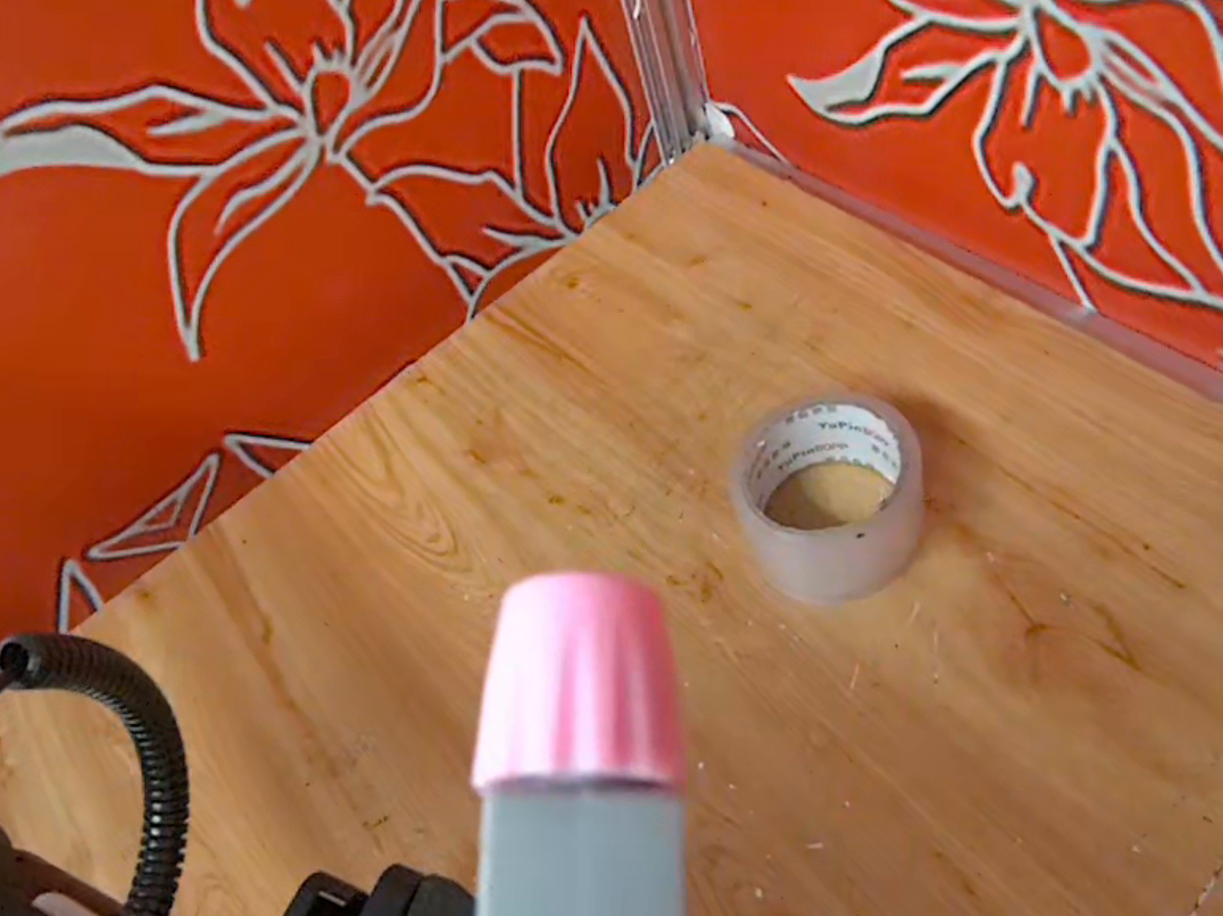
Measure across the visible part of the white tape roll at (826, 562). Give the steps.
Actual span ≈ 10.2 cm
Edge pixels: (802, 403), (866, 594)
Span in pixels = sqrt((866 - 802)^2 + (594 - 403)^2) = 201 px
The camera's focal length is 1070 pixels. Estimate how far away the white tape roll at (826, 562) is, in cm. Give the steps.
Depth = focal length * actual span / span in pixels = 1070 * 10.2 / 201 = 54.3 cm
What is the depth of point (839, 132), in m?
0.707
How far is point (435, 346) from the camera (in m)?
0.827
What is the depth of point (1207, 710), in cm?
45.2
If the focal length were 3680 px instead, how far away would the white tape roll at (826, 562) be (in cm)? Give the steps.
Depth = focal length * actual span / span in pixels = 3680 * 10.2 / 201 = 186.7 cm
